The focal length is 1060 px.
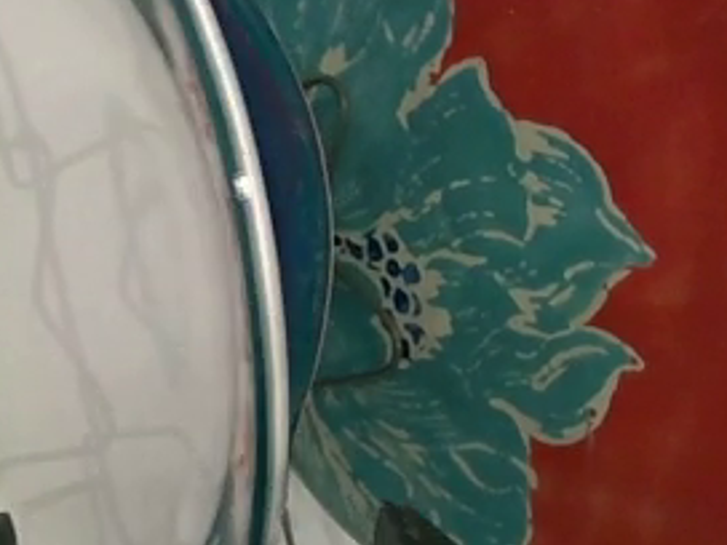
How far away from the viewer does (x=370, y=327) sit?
11.94 inches

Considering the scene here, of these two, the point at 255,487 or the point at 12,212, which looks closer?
the point at 255,487

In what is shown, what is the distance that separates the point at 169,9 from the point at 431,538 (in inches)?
3.12

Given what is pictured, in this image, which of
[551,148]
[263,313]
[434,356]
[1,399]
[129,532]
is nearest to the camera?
[263,313]

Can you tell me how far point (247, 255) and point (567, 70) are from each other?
128 millimetres

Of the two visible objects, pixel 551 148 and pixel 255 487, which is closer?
pixel 255 487

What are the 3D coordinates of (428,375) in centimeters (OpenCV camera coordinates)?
(1.7, 2.8, 28.9)

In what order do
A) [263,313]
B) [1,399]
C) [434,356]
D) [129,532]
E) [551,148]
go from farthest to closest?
[434,356]
[551,148]
[1,399]
[129,532]
[263,313]

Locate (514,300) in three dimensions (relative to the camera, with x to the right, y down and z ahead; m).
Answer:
(0.036, 0.007, 0.264)

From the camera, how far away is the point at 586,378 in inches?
9.88

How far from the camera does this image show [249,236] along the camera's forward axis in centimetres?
13.8

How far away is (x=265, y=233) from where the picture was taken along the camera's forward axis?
0.138 m

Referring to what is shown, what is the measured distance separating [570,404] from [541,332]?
1.9 centimetres

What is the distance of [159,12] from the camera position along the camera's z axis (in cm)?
15.4

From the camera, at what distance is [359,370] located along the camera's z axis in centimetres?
30.6

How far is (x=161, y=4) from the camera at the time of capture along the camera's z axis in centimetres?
15.0

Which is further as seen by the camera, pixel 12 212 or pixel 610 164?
pixel 610 164

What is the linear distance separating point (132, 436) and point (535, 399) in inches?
4.31

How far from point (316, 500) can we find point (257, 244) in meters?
0.226

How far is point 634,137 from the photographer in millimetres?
234

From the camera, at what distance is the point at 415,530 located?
0.438 ft

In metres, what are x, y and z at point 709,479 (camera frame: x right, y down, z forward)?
(0.070, 0.043, 0.222)

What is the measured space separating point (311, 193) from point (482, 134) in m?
0.083
